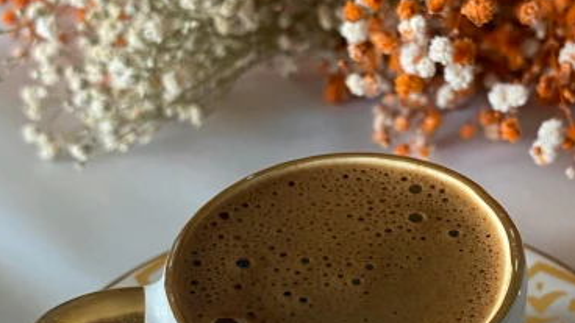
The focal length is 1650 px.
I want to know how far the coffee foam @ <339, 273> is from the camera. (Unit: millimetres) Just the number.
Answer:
268
